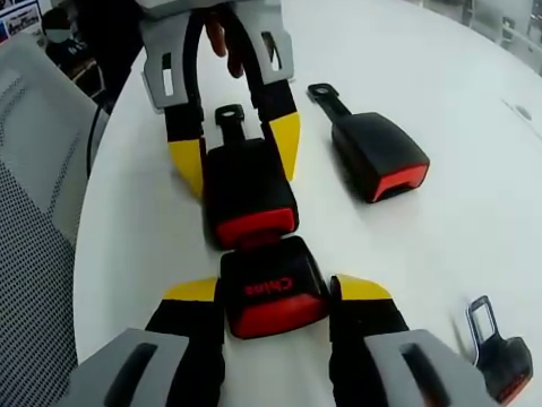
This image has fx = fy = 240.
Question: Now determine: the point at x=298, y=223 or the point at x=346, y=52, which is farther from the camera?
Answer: The point at x=346, y=52.

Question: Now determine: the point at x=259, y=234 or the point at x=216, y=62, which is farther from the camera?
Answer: The point at x=216, y=62.

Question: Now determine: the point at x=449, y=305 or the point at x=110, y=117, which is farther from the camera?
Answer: The point at x=110, y=117.

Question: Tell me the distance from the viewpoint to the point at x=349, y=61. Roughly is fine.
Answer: 29cm.

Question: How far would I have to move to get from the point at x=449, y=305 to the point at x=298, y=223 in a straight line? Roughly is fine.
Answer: 12cm.

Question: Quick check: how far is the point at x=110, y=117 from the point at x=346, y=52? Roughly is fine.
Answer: 37cm.

